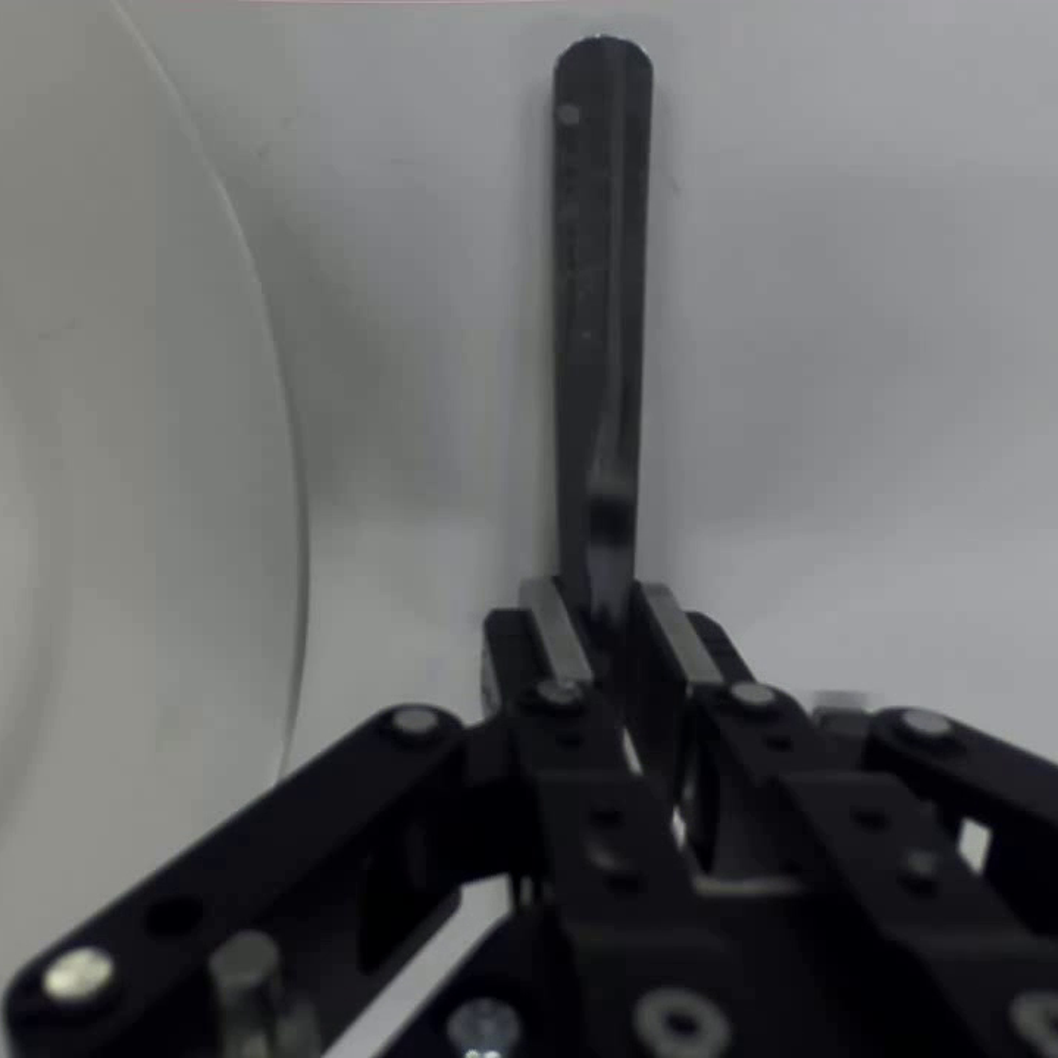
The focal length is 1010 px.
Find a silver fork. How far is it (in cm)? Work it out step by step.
Location: (600, 296)
Edges: (552, 325), (643, 328)
Apparent span = sqrt((643 - 552)**2 + (328 - 325)**2) = 91 px
Real span ~ 1.4 cm
Depth = focal length * real span / apparent span = 1010 * 1.4 / 91 = 15.5 cm
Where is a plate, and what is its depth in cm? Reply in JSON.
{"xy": [165, 369], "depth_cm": 15.0}
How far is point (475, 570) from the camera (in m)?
0.168
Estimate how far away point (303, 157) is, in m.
0.163
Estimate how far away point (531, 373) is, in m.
0.165
